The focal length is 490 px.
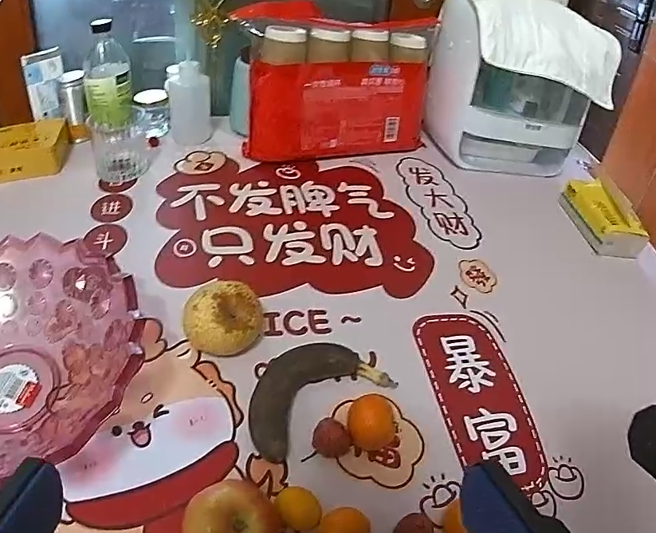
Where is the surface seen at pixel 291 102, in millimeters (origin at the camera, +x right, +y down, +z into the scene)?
(-45, -226, 649)

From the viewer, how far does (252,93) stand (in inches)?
25.50

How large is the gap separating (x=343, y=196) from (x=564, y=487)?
0.452 meters

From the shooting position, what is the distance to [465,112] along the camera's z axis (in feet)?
2.292

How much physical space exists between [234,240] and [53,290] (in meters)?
0.217

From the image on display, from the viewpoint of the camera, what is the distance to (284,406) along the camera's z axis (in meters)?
0.388

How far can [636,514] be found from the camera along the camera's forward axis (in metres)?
0.367

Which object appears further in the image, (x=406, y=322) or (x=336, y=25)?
(x=336, y=25)

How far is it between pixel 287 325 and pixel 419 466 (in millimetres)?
187

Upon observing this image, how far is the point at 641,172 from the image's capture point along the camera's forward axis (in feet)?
6.557

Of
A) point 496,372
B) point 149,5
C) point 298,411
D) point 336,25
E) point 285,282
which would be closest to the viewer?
point 298,411

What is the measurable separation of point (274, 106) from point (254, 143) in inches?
2.58

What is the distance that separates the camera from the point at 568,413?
0.447 m

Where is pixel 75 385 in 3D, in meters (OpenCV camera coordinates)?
(-0.221, 0.102, 0.380)

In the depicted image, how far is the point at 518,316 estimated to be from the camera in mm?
541

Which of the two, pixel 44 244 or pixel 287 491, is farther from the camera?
pixel 44 244

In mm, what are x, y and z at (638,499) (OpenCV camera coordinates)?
(322, 215, 379)

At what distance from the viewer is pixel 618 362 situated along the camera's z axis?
1.684ft

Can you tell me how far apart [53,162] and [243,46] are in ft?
1.188

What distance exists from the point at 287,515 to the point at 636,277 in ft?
2.073

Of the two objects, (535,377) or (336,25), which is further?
(336,25)

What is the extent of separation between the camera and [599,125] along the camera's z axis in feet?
9.165

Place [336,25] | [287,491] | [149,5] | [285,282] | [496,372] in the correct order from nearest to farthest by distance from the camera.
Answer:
[287,491], [496,372], [285,282], [336,25], [149,5]
